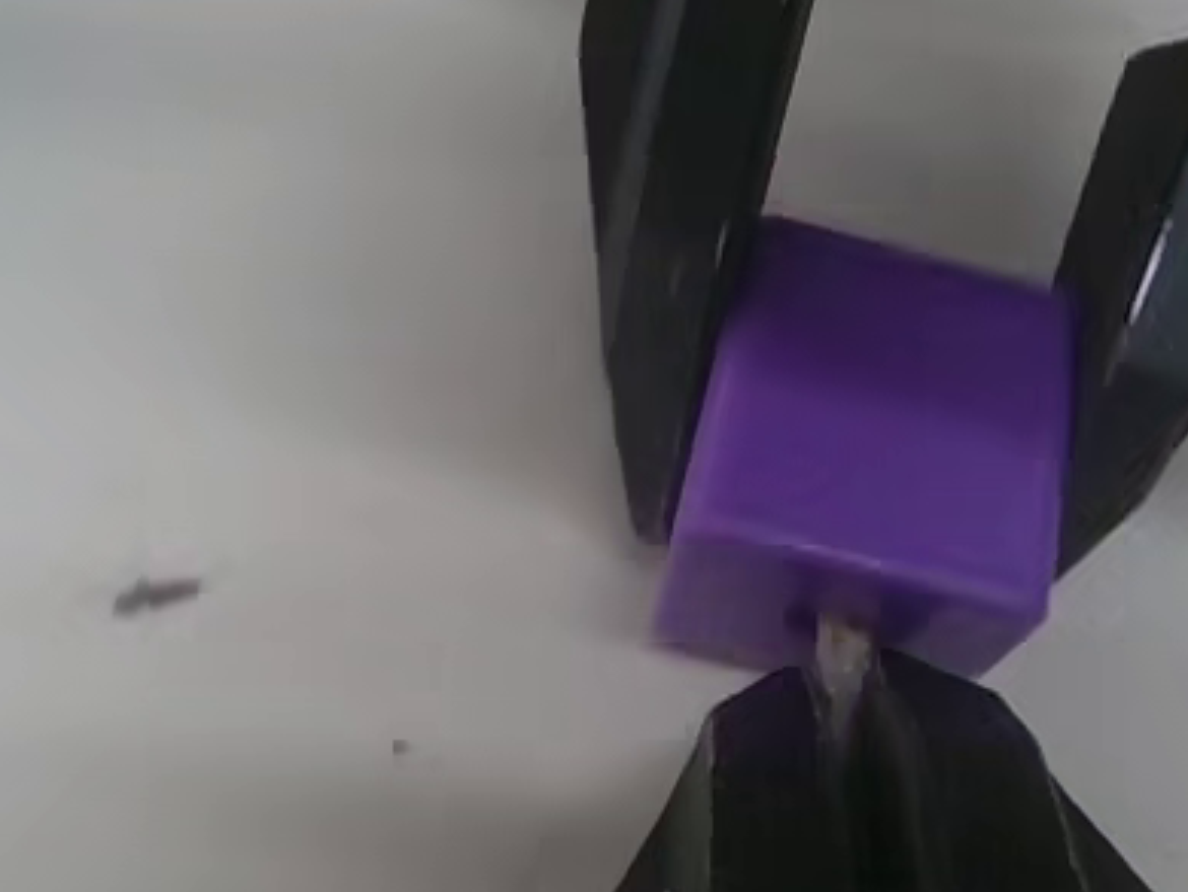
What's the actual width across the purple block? about 2.9 centimeters
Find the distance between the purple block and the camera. about 9.3 centimeters
